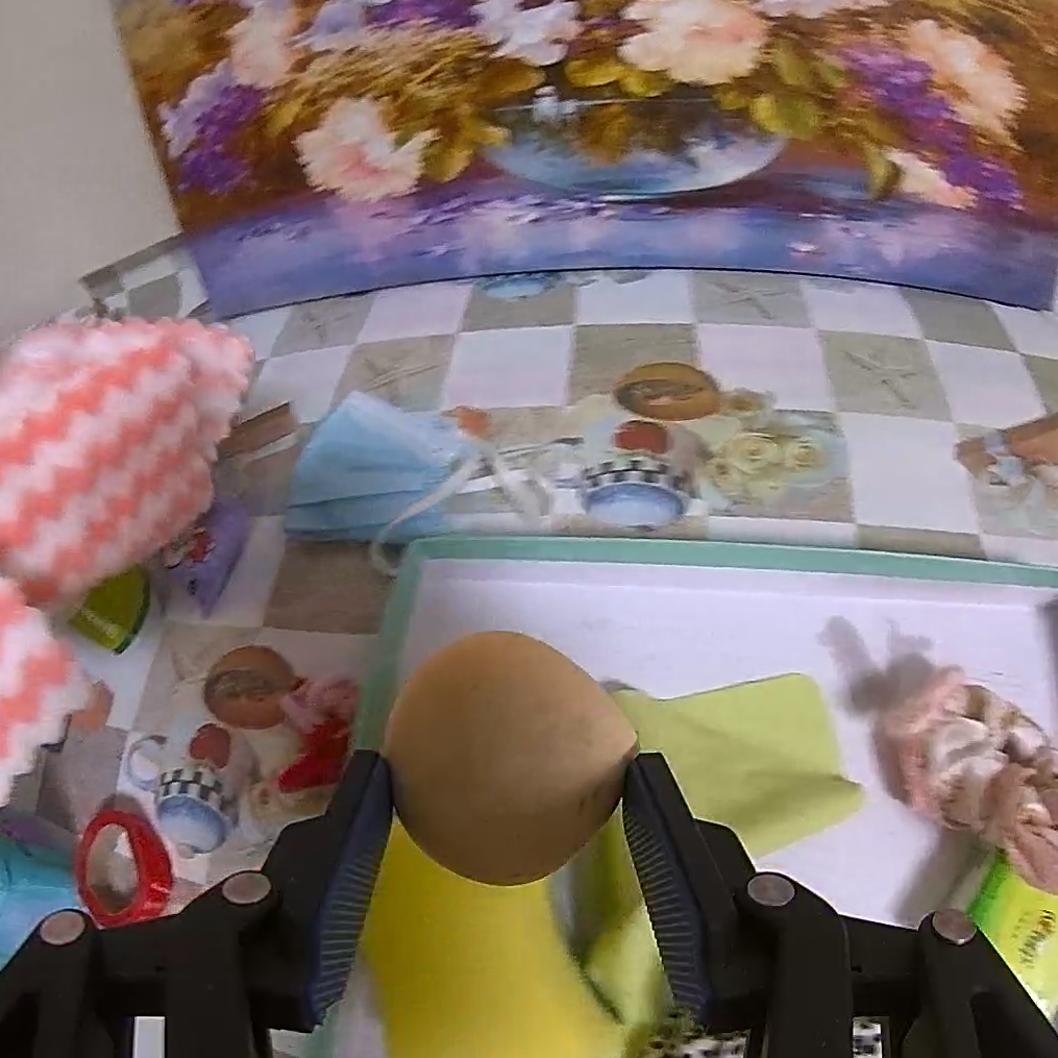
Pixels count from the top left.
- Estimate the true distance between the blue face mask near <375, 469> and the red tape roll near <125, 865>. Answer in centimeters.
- 22.3 centimeters.
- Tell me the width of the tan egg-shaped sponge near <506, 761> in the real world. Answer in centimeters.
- 4.7 centimeters.
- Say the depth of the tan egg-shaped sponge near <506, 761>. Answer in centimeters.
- 11.4 centimeters.
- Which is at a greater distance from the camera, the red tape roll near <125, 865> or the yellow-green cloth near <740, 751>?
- The red tape roll.
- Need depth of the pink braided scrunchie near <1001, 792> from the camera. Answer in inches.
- 6.0 inches.
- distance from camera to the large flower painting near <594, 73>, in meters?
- 0.253 meters.
